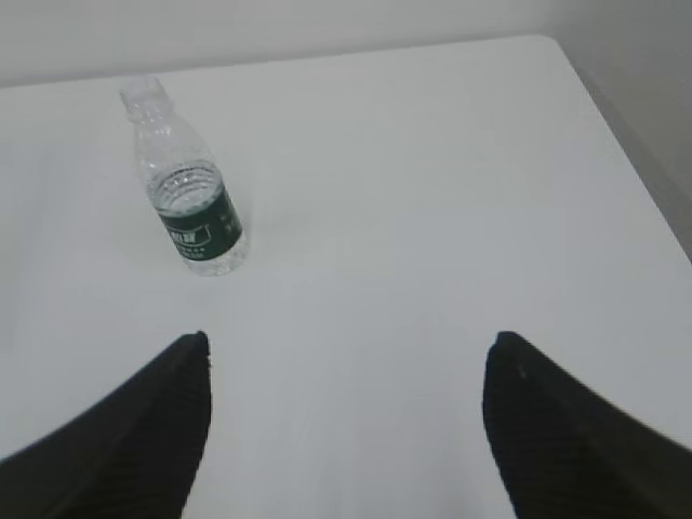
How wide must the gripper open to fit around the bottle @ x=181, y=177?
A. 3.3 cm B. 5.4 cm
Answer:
B
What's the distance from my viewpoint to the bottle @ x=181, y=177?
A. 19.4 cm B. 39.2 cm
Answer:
B
